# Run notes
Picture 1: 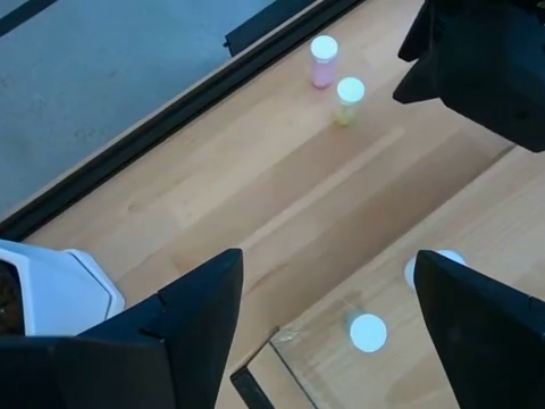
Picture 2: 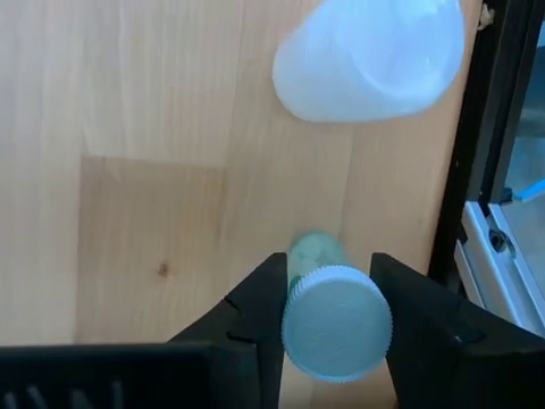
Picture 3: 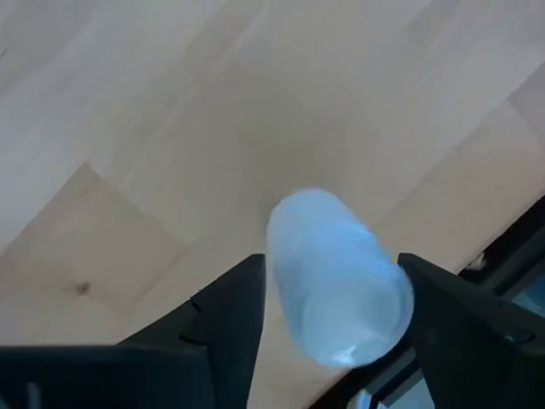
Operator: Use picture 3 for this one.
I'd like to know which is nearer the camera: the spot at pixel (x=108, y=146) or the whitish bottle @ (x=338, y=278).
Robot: The whitish bottle @ (x=338, y=278) is closest.
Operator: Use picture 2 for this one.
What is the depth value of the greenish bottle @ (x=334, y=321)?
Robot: It's 8.2 cm away.
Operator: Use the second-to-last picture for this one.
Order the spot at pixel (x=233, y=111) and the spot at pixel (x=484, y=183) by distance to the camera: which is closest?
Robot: The nearer one is the spot at pixel (x=233, y=111).
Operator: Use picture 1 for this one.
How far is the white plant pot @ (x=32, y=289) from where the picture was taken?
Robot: The white plant pot @ (x=32, y=289) sits about 25.8 cm away.
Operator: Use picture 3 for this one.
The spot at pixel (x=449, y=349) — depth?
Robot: 7.0 cm or so.
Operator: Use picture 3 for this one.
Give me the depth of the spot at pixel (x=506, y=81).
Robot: Roughly 13.6 cm from the viewpoint.
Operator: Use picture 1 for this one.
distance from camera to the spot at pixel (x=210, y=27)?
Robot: I'd say 141.3 cm.
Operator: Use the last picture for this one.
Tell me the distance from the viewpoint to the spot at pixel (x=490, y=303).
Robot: Its depth is about 6.8 cm.
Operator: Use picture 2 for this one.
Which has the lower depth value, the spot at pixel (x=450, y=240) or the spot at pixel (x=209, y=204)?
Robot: That's the spot at pixel (x=209, y=204).
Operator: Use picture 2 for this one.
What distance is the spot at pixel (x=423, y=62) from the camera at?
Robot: About 7.7 cm.
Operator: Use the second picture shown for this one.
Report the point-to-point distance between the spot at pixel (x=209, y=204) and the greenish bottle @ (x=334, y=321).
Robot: The distance is about 7.2 cm.
